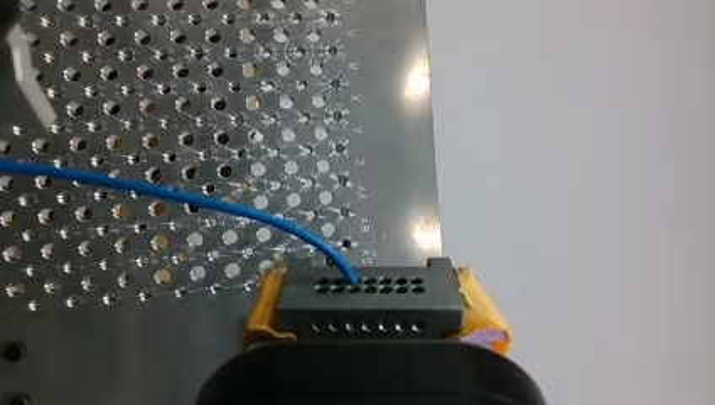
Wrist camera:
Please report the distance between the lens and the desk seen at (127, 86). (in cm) 29.8 cm.
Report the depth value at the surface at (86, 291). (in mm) 294 mm.
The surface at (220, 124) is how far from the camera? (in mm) 304 mm.
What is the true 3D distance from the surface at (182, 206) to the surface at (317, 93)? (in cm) 10.6 cm.
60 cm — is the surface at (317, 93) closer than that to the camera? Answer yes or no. Yes.
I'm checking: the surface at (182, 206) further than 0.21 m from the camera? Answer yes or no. Yes.
